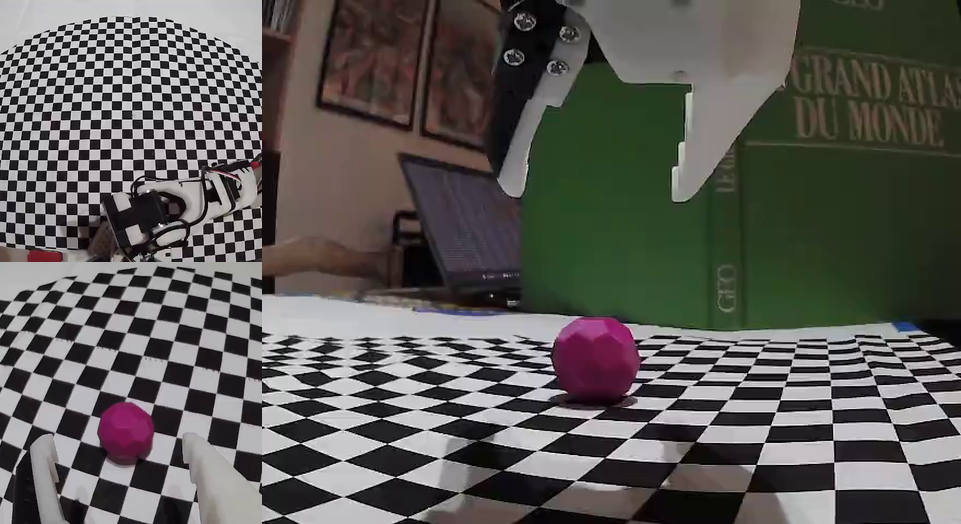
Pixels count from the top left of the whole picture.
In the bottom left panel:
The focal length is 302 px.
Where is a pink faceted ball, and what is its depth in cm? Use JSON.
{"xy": [125, 430], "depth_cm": 16.4}
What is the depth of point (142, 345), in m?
0.235
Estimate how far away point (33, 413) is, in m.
0.202
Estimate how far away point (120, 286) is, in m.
0.277
